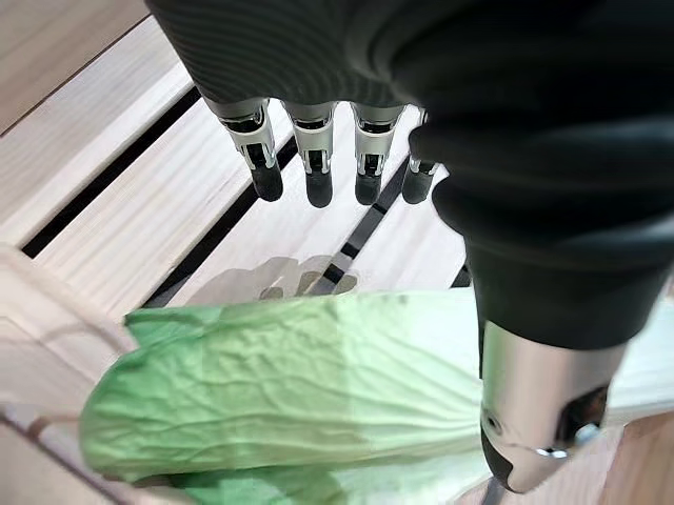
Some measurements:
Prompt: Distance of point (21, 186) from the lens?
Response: 20.2 cm

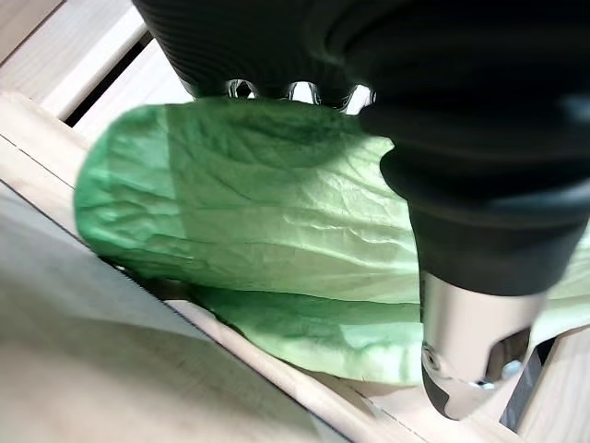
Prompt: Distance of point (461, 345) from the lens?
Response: 6.8 cm

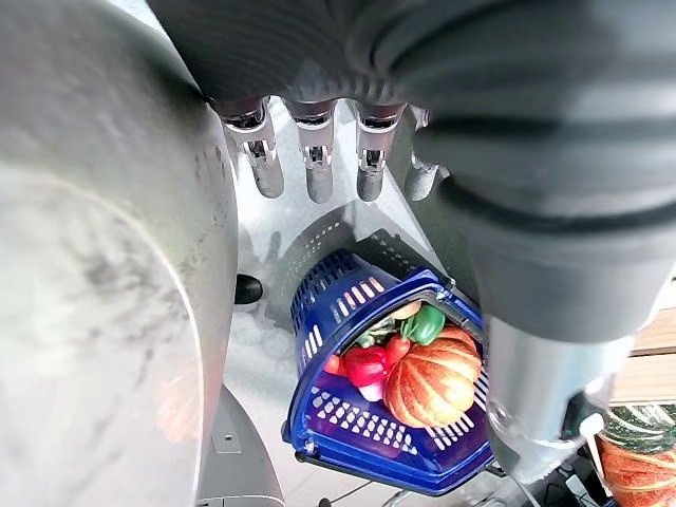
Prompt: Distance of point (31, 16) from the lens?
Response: 6.6 cm

